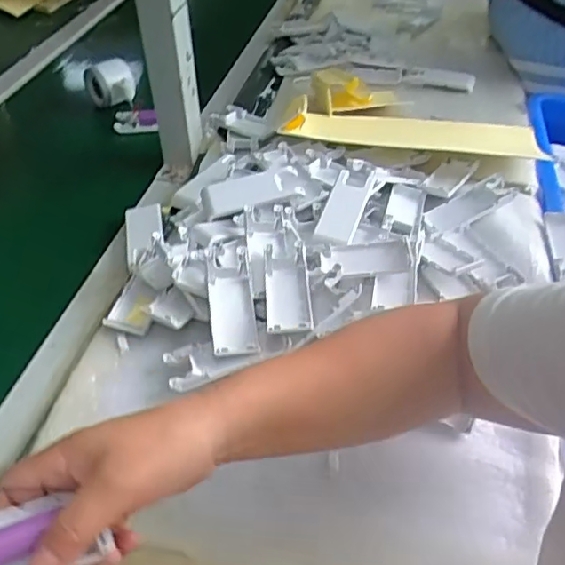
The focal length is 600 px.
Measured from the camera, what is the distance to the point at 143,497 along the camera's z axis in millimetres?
297

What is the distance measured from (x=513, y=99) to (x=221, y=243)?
1.789 ft

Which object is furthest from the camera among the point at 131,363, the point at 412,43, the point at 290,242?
the point at 412,43

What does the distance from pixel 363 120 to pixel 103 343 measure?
44.4 cm

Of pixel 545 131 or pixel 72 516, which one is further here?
pixel 545 131

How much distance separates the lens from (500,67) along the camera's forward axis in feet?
2.949

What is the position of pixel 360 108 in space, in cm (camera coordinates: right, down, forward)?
(10.3, -23.1, 78.9)

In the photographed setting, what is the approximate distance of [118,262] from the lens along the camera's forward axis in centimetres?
61.1

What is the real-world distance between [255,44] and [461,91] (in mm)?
373

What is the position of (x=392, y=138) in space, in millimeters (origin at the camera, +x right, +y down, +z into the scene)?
(147, -193, 793)

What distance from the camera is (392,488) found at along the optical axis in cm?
44.1

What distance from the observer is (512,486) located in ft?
1.447

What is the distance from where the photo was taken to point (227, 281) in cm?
53.8

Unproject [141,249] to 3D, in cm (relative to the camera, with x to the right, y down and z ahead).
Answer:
(-14.4, -3.4, 61.0)

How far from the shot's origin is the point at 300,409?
35.2 centimetres

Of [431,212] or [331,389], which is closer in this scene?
[331,389]

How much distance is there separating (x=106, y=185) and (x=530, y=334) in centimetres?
69.7

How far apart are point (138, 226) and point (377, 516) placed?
379 millimetres

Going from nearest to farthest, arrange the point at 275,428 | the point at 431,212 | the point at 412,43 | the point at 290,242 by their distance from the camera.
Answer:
the point at 275,428, the point at 290,242, the point at 431,212, the point at 412,43

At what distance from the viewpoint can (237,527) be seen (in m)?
0.424

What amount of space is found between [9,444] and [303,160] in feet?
1.347

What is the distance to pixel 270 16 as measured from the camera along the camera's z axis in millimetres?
1083

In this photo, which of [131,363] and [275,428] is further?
[131,363]
